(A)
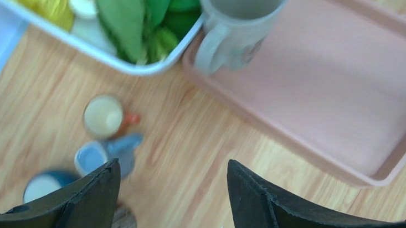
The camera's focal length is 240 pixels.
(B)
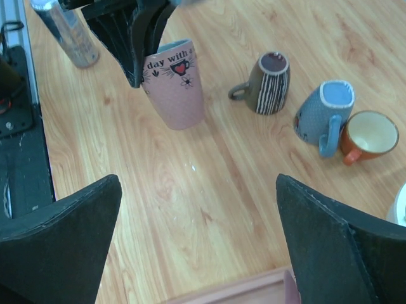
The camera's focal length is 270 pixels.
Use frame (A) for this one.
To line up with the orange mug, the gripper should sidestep left.
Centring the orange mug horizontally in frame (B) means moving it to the left.
